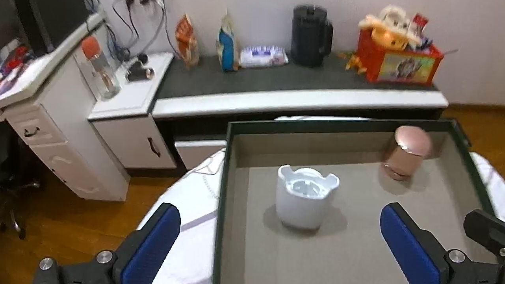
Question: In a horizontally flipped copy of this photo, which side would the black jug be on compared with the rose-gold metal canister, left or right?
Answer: Right.

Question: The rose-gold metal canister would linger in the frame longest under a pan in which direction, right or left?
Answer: Right.

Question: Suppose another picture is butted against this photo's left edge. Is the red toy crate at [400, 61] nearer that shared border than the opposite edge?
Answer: No.

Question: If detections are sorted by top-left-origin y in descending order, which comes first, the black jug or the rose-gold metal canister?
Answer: The rose-gold metal canister.

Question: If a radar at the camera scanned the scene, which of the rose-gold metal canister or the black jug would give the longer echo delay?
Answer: The black jug.

